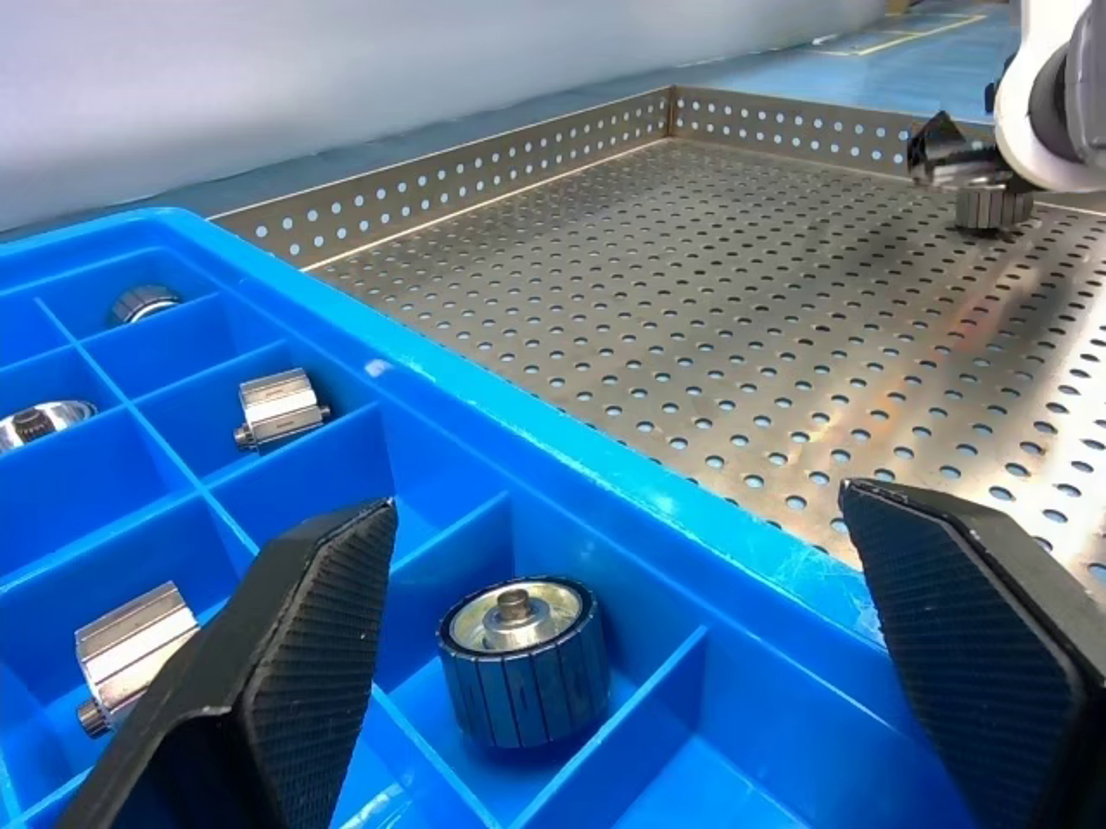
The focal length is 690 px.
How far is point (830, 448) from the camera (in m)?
0.25
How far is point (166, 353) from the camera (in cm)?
25.1
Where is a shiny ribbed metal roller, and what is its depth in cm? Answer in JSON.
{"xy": [521, 643], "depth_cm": 14.0}
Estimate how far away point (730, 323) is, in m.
0.33
